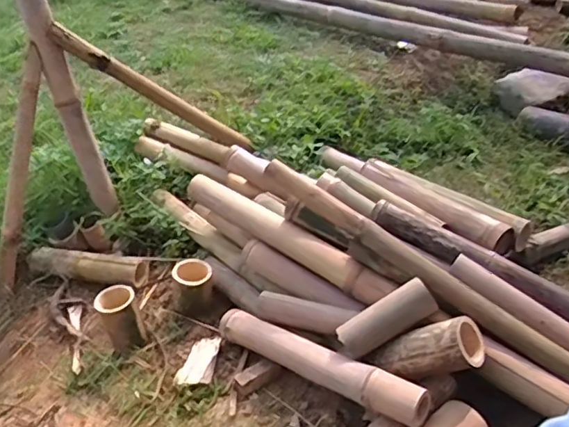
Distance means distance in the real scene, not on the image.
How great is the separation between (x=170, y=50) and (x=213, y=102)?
1.794 ft

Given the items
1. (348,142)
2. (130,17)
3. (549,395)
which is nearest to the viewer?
(549,395)

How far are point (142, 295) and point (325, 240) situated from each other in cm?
45.7

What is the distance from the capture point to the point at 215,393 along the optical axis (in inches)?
40.91

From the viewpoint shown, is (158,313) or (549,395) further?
(158,313)

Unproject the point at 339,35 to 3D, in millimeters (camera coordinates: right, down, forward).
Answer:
(205, -661, 2064)

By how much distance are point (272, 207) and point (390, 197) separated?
266 millimetres

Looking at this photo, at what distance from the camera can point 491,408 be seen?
91.1 cm

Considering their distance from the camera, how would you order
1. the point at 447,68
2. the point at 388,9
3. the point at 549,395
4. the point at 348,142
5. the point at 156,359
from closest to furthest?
1. the point at 549,395
2. the point at 156,359
3. the point at 348,142
4. the point at 447,68
5. the point at 388,9

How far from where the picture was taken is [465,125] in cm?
160.6

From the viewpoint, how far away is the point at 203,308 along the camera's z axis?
3.875 ft

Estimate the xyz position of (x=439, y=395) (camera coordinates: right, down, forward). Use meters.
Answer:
(0.260, 0.305, 0.927)

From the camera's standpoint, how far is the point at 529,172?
1418 mm

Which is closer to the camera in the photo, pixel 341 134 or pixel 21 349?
pixel 21 349

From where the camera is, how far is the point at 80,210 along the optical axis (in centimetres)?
135.6

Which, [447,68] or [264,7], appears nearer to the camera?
[447,68]

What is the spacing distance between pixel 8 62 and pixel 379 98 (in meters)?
1.431

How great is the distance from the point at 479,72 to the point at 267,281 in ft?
3.435

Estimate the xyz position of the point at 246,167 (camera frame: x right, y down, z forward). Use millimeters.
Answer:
(-90, -108, 1318)

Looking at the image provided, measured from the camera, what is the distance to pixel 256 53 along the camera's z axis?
2.007 m

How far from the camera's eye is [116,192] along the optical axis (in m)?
1.404

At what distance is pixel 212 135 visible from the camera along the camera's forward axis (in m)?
1.442

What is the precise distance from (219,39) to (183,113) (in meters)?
0.912
